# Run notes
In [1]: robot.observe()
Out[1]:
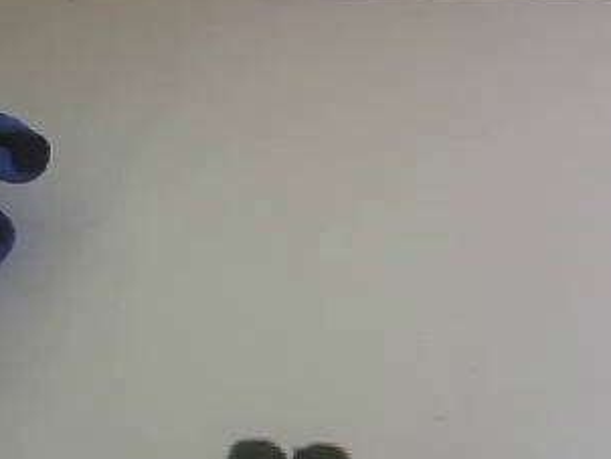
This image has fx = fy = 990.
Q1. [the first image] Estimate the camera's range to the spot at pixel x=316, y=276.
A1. Around 433 mm.

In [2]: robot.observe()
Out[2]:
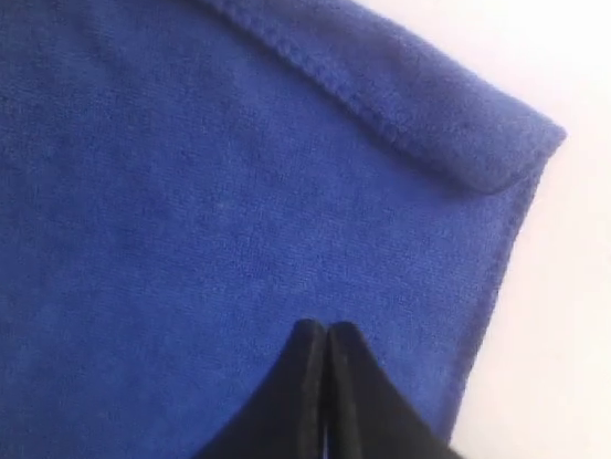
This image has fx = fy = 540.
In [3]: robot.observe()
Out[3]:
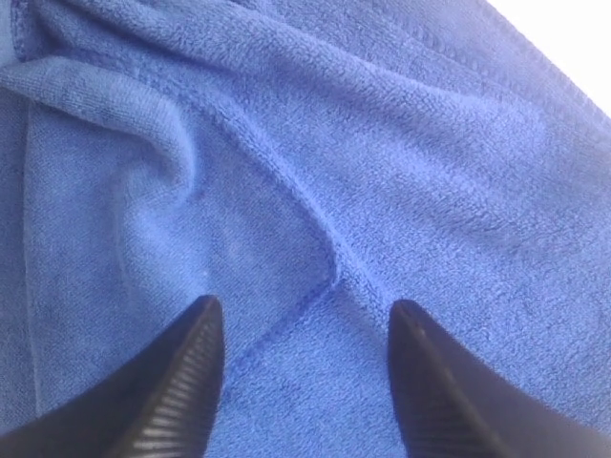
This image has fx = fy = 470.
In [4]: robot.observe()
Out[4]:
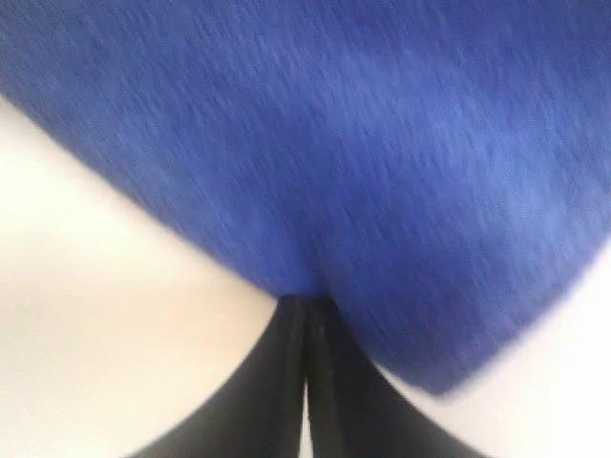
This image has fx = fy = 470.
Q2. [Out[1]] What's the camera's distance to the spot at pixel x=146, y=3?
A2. That's 704 mm.

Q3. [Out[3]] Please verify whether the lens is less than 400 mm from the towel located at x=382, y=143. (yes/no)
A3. Yes

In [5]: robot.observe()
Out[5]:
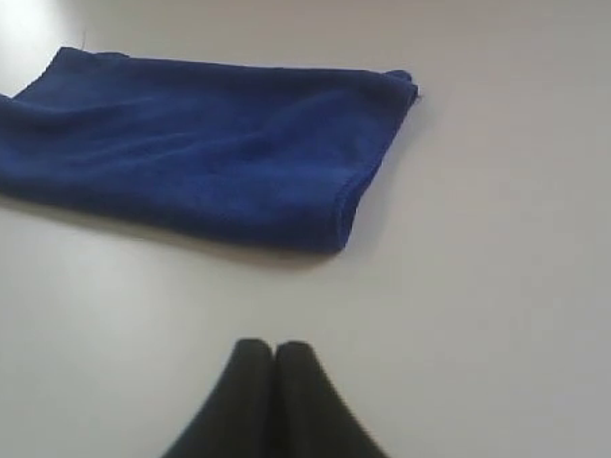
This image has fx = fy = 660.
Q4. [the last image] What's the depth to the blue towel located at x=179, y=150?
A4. 415 mm, roughly.

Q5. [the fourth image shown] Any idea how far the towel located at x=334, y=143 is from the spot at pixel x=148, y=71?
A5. 47 mm or so.

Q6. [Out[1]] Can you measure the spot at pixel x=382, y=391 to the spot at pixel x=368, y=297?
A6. The distance is about 56 mm.

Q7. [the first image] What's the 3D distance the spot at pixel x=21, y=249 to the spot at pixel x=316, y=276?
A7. About 136 mm.

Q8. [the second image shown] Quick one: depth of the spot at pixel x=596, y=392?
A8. Close to 211 mm.

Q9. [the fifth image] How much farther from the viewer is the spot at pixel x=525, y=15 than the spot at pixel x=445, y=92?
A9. 74 mm, approximately.

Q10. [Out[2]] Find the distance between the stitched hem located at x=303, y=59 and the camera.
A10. Looks like 184 mm.

